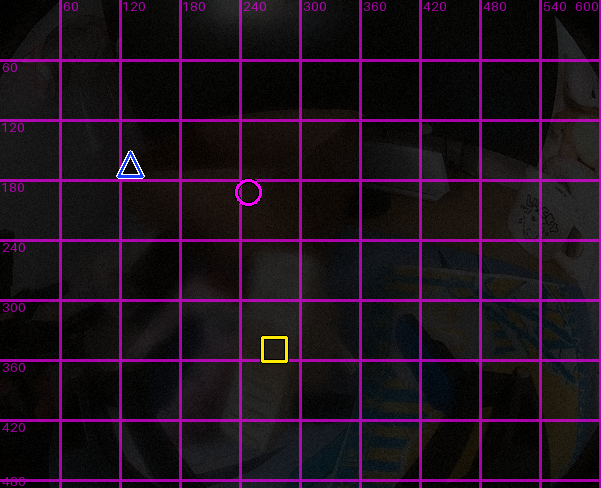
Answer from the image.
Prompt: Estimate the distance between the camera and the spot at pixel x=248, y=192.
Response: 12.2 cm

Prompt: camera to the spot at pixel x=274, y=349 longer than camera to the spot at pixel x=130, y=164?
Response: no

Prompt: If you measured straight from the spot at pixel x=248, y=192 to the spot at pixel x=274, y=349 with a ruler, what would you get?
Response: 8.2 cm

